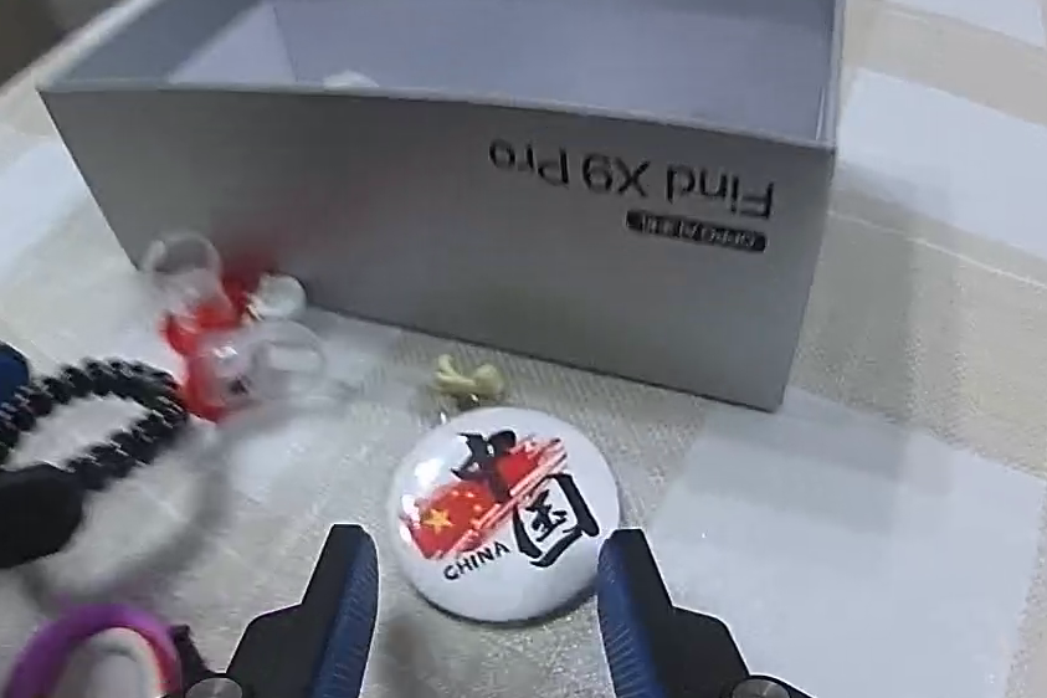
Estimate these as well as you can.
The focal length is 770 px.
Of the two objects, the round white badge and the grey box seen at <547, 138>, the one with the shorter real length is the round white badge.
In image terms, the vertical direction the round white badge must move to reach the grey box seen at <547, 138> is up.
